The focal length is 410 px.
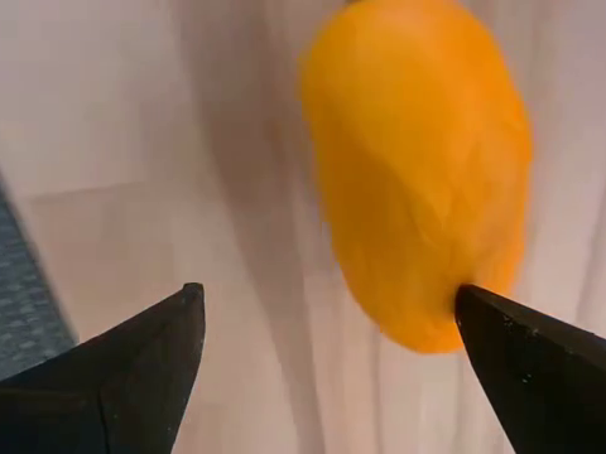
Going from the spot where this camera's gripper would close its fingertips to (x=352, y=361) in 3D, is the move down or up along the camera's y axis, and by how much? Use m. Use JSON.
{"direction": "down", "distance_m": 0.040}

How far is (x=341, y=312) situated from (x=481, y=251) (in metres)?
0.077

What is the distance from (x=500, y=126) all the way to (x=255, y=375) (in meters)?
0.139

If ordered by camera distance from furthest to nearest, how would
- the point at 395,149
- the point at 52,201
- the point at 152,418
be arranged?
the point at 52,201 → the point at 395,149 → the point at 152,418

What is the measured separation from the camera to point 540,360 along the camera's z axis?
7.6 centimetres

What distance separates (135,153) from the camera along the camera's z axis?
0.139 metres

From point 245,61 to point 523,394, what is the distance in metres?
0.117

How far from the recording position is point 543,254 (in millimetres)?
164

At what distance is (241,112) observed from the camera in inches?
5.35

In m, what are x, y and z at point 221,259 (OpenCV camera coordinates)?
(-0.031, 0.012, 0.157)

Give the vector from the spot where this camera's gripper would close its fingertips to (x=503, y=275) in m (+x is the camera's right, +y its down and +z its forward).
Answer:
(0.046, -0.006, 0.004)

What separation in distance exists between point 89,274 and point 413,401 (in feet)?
0.504

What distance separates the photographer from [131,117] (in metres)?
0.134

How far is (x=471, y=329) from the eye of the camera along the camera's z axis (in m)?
0.099

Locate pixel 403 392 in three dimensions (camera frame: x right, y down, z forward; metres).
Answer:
(0.047, 0.077, 0.189)

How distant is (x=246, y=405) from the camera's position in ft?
0.611

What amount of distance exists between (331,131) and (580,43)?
97 mm

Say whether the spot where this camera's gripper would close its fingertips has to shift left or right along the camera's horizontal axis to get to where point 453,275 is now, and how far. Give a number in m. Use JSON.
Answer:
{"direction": "right", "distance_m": 0.030}

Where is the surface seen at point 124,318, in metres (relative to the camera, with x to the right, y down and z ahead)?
(-0.073, 0.037, 0.164)

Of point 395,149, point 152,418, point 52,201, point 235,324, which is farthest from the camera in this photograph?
point 235,324

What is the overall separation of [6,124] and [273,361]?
0.133m

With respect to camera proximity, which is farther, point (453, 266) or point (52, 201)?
point (52, 201)

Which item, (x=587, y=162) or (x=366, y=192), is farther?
(x=587, y=162)

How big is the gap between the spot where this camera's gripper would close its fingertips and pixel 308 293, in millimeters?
56

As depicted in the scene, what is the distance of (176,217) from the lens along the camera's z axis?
14.9cm

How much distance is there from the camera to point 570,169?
15.1 centimetres
